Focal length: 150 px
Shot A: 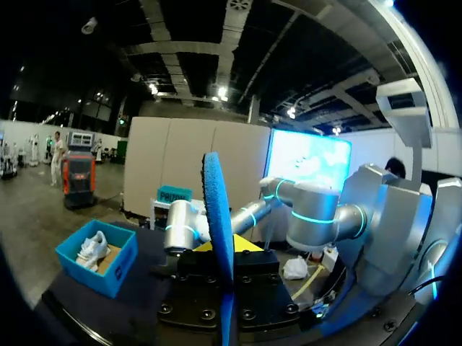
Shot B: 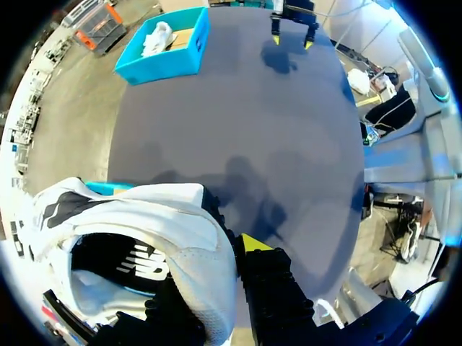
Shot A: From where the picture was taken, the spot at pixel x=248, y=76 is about 4.6 m away.
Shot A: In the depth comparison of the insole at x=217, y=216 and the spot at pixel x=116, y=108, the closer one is the insole at x=217, y=216.
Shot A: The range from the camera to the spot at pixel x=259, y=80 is 4.7 m.
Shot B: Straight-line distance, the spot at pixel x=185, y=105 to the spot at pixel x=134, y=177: 0.3 m.
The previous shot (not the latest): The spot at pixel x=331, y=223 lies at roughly 0.3 m from the camera.
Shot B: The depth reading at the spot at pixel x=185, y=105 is 0.4 m.
